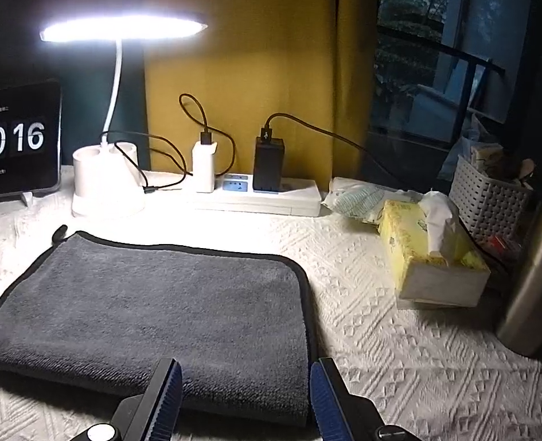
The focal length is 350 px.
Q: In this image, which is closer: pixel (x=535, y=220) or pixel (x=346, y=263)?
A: Pixel (x=535, y=220)
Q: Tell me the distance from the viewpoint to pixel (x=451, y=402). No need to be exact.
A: 242 mm
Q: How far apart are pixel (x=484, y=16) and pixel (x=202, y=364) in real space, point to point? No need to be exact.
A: 2712 mm
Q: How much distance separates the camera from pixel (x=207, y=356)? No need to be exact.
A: 248 mm
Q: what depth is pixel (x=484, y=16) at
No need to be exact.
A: 1822 mm
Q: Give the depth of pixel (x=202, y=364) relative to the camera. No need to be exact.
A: 234 mm
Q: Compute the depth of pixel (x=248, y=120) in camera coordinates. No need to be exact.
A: 492 mm
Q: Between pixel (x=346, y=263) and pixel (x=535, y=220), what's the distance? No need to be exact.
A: 223 mm
